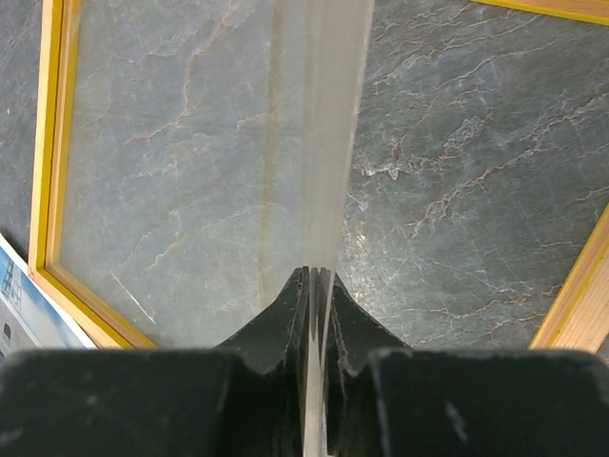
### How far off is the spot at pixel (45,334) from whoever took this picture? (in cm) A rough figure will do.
46 centimeters

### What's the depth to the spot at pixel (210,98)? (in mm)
279 millimeters

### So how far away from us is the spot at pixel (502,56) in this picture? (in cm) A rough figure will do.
18 centimeters

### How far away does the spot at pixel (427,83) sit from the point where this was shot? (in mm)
200 millimeters

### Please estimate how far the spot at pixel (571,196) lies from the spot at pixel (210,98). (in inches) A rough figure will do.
9 inches

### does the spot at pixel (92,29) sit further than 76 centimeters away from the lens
No

